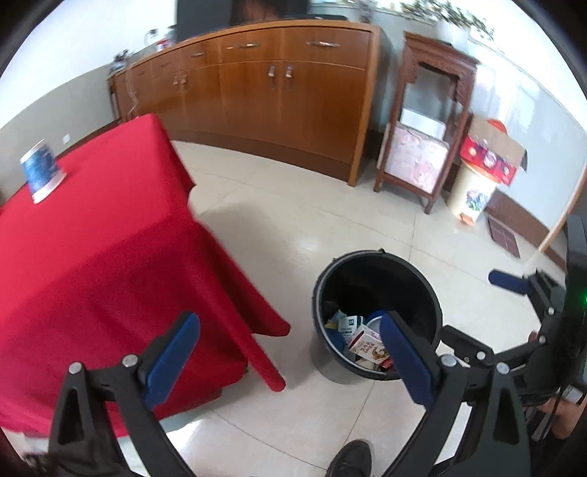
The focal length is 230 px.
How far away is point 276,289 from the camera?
2.063ft

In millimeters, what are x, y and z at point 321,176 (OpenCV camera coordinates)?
(168, -366, 1053)

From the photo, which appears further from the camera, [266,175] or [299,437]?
[266,175]

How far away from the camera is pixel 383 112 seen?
1.014 meters

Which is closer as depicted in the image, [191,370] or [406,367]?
[406,367]

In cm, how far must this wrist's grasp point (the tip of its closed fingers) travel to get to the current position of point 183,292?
9.0

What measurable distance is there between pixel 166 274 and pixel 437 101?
1.360m

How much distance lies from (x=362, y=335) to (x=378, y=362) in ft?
0.278

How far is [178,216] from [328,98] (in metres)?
0.913

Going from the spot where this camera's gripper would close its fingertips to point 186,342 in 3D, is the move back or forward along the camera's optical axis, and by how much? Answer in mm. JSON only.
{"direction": "back", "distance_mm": 40}

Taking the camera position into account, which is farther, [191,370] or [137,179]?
[191,370]

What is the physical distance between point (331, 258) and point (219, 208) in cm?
47.8

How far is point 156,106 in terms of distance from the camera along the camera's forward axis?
123.8 cm

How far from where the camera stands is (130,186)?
0.168 m

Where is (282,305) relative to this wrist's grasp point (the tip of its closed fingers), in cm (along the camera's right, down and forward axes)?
(-1.3, 11.2, 46.4)

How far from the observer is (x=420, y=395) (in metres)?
0.062

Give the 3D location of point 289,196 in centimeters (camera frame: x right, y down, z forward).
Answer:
(0.9, -22.7, 92.5)

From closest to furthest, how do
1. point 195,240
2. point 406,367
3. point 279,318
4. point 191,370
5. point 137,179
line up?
point 406,367 → point 195,240 → point 137,179 → point 191,370 → point 279,318

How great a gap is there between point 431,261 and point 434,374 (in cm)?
81.7

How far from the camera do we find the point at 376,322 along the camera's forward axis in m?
0.419

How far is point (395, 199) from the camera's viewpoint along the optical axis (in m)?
0.963

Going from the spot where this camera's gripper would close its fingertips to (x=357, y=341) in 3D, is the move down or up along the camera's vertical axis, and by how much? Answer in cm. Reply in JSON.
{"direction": "down", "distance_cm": 13.7}

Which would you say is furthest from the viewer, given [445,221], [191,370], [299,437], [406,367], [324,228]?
[445,221]

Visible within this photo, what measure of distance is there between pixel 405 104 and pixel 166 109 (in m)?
1.565

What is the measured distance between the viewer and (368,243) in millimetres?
761

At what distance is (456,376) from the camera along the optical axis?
0.054m

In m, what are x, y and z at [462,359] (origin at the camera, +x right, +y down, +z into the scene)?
(0.131, 0.081, 0.115)
